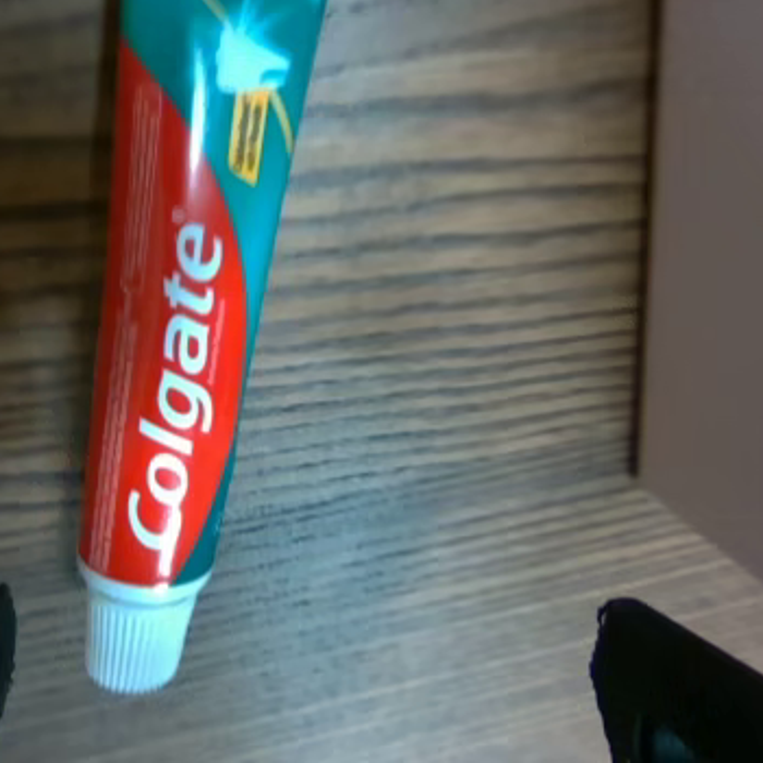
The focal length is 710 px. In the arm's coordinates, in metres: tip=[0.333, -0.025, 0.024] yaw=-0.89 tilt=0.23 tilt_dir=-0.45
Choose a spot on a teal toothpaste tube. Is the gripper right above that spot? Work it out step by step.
Teal toothpaste tube: at (219, 33)
Going straight down, the gripper lands at: (254, 487)
Error right in the image ≈ -0.006 m
Error up in the image ≈ 0.074 m
Image right, in the arm's axes = (cos(yaw), sin(yaw)) = (cos(-0.89), sin(-0.89)) = (0.629, -0.777)
Image up, in the arm's axes = (-sin(yaw), cos(yaw)) = (0.777, 0.629)
Move = error right · image right + error up · image up = -0.006 · (0.629, -0.777) + 0.074 · (0.777, 0.629) = (0.054, 0.051) m
New position = tip + move = (0.333, -0.025) + (0.054, 0.051) = (0.387, 0.026) m
Length of the move = √(0.054² + 0.051²) = 0.074 m
Lined up (within 0.02 m)? 0.074 ≥ 0.02, so no
